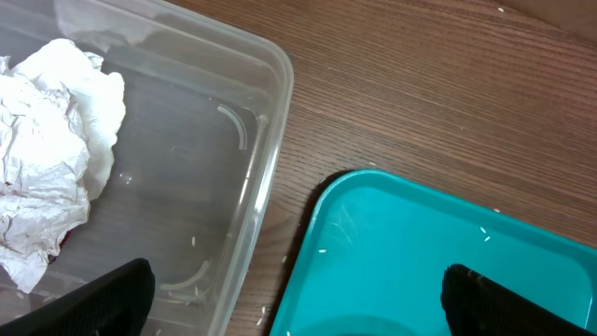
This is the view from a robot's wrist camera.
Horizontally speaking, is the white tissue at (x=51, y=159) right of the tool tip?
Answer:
No.
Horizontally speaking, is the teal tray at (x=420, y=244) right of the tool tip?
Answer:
Yes.
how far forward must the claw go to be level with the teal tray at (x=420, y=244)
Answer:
Still 5.4 inches.
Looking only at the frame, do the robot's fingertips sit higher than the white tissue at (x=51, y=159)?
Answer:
No.
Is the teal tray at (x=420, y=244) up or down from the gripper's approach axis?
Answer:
You'd move down.
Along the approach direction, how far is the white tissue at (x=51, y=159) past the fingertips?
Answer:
About 3.6 inches, forward only.
